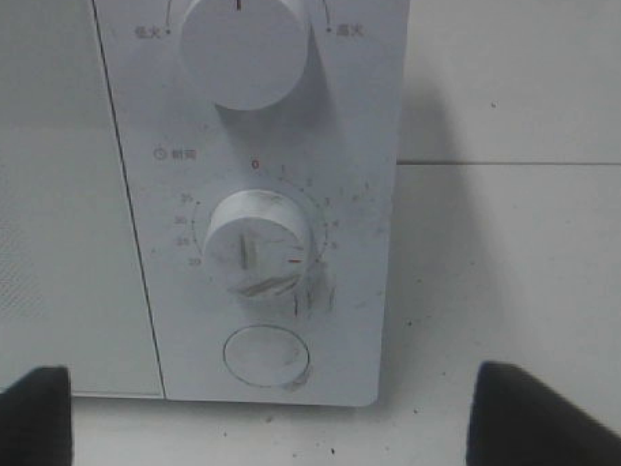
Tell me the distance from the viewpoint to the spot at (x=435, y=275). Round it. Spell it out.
forty-one centimetres

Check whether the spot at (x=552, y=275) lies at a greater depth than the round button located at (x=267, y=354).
yes

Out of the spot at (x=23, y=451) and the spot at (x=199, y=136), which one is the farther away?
the spot at (x=199, y=136)

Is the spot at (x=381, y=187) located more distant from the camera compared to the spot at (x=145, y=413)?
no

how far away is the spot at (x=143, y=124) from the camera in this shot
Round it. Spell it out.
twenty-three centimetres

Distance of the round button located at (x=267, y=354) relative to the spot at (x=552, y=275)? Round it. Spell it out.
twenty centimetres

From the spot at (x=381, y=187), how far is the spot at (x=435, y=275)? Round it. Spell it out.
eighteen centimetres

